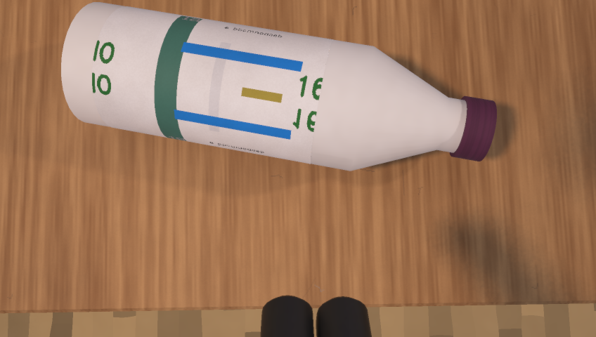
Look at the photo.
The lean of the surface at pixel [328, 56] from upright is 60°.
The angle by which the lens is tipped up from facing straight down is 7°.
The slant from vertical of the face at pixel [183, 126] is 33°.
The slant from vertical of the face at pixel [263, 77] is 89°.
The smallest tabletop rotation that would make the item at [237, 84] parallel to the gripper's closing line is 9°.
